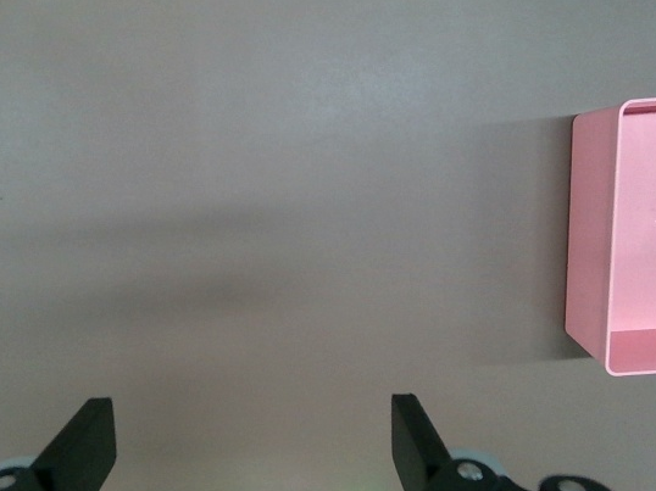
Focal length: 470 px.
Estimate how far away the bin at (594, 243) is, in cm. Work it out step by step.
Physical size ≈ 31.6 cm
Edges: (618, 106), (618, 375)
Size in the image = 375 − 106 = 269 px
Depth = focal length × physical size / size in the image = 470 × 31.6 / 269 = 55.2 cm
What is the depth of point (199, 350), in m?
0.660
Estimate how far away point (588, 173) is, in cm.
57.4
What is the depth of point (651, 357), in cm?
58.2
